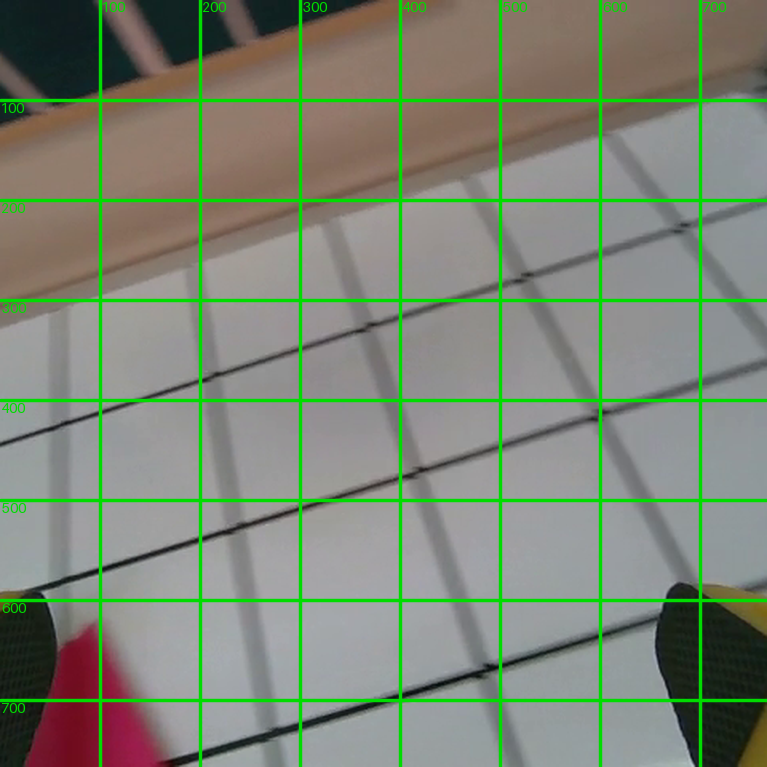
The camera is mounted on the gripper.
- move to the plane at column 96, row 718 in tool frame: Left: 11.9cm, then down: 20.0cm, then forward: 12.9cm.
